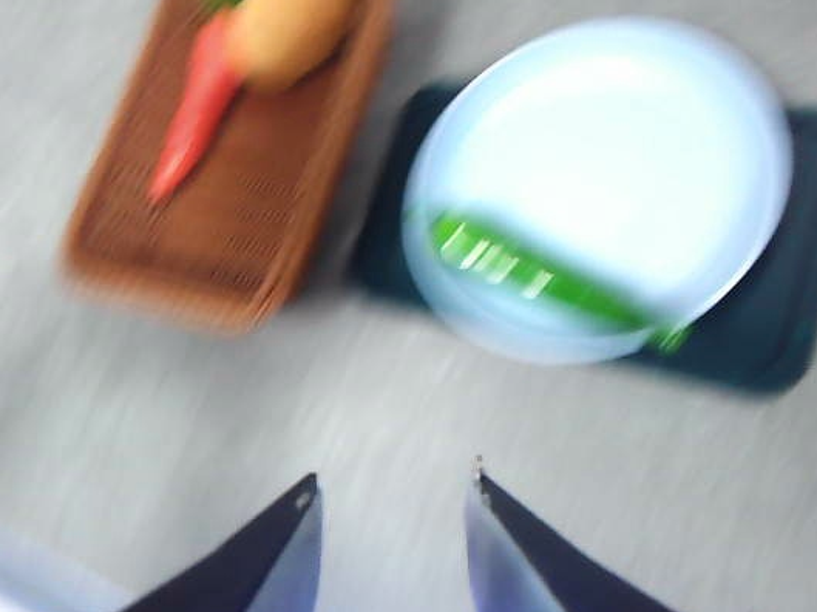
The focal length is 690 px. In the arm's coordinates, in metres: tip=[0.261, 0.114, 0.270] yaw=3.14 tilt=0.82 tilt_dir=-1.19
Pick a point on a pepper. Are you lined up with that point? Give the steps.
Pepper: at (545, 275)
Where the gripper would land if it went straight down: (575, 581)
Offset right in the picture ≈ 0.003 m
Offset up in the picture ≈ 0.155 m
Picture right, in the arm's axes = (cos(yaw), sin(yaw)) = (cos(3.14), sin(3.14)) = (-1.000, 0.002)
Picture up, in the arm's axes = (-sin(yaw), cos(yaw)) = (-0.002, -1.000)
Move = offset right × picture right + offset up × picture up = 0.003 × (-1.000, 0.002) + 0.155 × (-0.002, -1.000) = (-0.003, -0.155) m
Goal = tip + move = (0.261, 0.114) + (-0.003, -0.155) = (0.258, -0.041) m
Distance to move = √((-0.003)² + (-0.155)²) = 0.155 m
Lined up (within 0.02 m)? 0.155 ≥ 0.02, so no
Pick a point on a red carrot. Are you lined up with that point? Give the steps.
Red carrot: at (193, 115)
Where the gripper would land if it went straight down: (575, 581)
Offset right in the picture ≈ -0.231 m
Offset up in the picture ≈ 0.315 m
Picture right, in the arm's axes = (cos(yaw), sin(yaw)) = (cos(3.14), sin(3.14)) = (-1.000, 0.002)
Picture up, in the arm's axes = (-sin(yaw), cos(yaw)) = (-0.002, -1.000)
Move = offset right × picture right + offset up × picture up = -0.231 × (-1.000, 0.002) + 0.315 × (-0.002, -1.000) = (0.230, -0.315) m
Goal = tip + move = (0.261, 0.114) + (0.230, -0.315) = (0.491, -0.201) m
Distance to move = √(0.230² + (-0.315)²) = 0.390 m
Lined up (within 0.02 m)? 0.390 ≥ 0.02, so no
